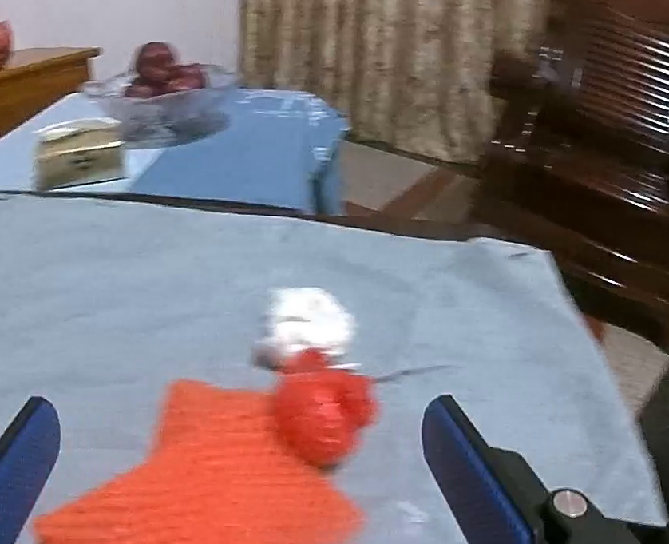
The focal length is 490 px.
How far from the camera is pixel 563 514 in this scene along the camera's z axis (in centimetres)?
7.2

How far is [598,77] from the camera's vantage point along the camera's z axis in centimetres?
151.2

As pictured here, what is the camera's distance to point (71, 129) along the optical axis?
1.785ft

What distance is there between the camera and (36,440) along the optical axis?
89 millimetres

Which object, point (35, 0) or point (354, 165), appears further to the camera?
point (354, 165)

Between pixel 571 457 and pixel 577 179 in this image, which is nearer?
pixel 571 457

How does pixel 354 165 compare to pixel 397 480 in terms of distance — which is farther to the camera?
pixel 354 165

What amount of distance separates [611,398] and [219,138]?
643 mm

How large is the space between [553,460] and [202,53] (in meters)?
2.41

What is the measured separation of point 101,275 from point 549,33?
1749mm

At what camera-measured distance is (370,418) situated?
260mm

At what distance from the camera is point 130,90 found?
2.292 ft

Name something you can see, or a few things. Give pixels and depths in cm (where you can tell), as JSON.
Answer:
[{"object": "fruit bowl", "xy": [162, 89], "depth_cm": 70.4}, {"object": "crumpled red wrapper", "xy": [322, 417], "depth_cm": 24.6}, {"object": "tissue box", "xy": [78, 153], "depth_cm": 53.7}, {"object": "white paper wad", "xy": [306, 321], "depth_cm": 32.5}, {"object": "orange foam net", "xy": [194, 537]}]

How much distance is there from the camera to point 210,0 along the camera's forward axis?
83.28 inches

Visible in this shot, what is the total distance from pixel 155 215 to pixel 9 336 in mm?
214

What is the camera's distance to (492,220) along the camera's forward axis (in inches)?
53.54

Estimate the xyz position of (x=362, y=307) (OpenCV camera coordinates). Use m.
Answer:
(0.023, 0.028, 0.394)

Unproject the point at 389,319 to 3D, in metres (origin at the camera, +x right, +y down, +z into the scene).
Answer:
(0.043, 0.036, 0.384)
